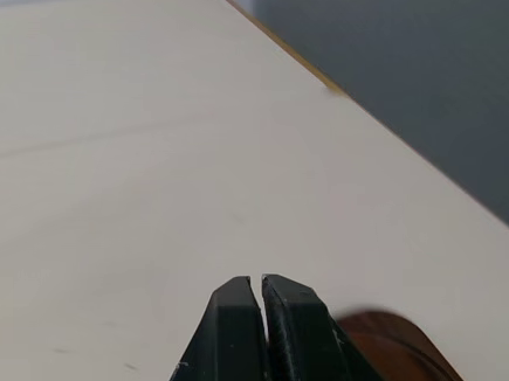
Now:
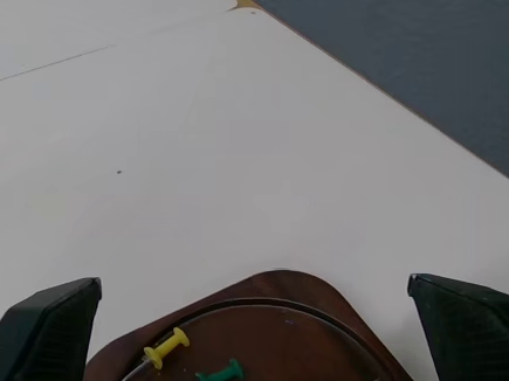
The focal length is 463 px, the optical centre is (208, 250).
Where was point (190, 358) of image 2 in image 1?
hidden
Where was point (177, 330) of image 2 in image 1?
hidden
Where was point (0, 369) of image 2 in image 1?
on the gripper
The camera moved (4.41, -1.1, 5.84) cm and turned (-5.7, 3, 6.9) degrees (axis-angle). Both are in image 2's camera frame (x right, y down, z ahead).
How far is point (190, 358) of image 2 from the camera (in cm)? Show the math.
In image 1: hidden, so can't triangulate
Depth by eye ~ 15.5 cm
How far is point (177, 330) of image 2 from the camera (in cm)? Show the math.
In image 1: hidden, so can't triangulate
Depth by eye ~ 15.8 cm
